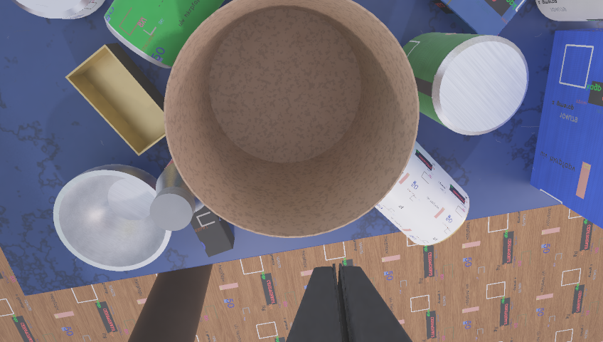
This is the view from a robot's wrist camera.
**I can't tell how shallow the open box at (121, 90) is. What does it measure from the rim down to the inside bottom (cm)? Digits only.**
2.8

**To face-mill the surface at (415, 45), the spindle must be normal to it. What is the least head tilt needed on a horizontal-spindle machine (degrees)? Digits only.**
0

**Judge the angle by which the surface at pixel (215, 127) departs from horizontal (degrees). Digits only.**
87

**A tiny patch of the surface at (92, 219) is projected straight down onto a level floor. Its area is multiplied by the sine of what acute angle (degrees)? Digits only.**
33

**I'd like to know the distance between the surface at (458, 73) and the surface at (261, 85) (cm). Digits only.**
18.2

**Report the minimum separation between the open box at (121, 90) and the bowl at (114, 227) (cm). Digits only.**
1.2

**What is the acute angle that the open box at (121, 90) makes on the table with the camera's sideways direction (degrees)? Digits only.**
55

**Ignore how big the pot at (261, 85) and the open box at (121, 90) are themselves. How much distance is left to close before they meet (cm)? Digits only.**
3.0

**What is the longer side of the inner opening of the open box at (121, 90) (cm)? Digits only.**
8.7

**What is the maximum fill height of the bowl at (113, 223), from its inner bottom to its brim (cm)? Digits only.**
5.2

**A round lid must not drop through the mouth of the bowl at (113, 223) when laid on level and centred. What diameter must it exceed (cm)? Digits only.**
9.6

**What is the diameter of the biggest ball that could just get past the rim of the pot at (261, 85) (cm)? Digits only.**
16.2

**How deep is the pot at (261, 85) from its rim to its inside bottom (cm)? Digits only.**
14.2

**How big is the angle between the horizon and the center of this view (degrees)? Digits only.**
69

